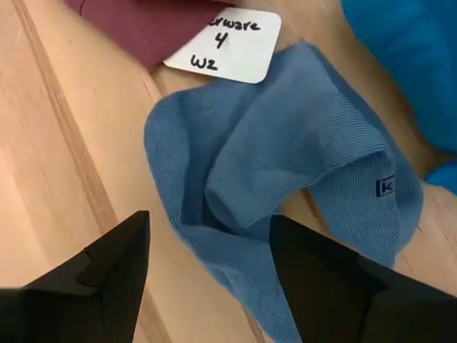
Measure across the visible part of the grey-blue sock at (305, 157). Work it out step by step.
Physical size ≈ 9.1 cm
Endpoints: (193, 252), (367, 107)
Size in pixels = √((367 - 193)² + (252 - 107)²) = 226 px
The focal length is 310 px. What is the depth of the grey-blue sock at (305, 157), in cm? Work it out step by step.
Distance from the camera = focal length × physical size / size in pixels = 310 × 9.1 / 226 = 12.5 cm
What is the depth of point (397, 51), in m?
0.12
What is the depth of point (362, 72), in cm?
14.2
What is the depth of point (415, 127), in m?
0.14
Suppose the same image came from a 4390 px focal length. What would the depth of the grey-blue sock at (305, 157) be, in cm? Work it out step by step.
Distance from the camera = focal length × physical size / size in pixels = 4390 × 9.1 / 226 = 176.8 cm
